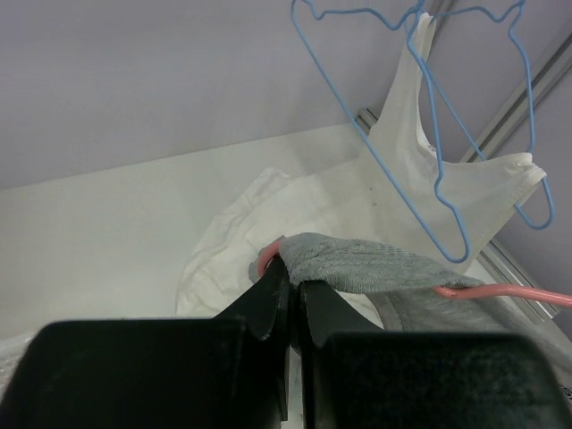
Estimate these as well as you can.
In this image, the depth of the surface at (537, 247) is roughly 0.654 m.
The surface at (548, 180) and the surface at (537, 247) are 0.135 m apart.
Relative to the camera, the surface at (548, 180) sits at a depth of 0.600 m.
Between the surface at (470, 176) and the surface at (182, 111), the more distant from the lens is the surface at (182, 111).
From the camera's viewpoint, the farther of the surface at (146, 312) and the surface at (342, 32) is the surface at (342, 32).
The photo places the surface at (126, 124) at a depth of 0.625 m.
The vector from the surface at (126, 124) to the surface at (182, 111) has a length of 0.103 m.
The direct distance between the surface at (342, 32) and the surface at (146, 312) works out to 0.616 m.
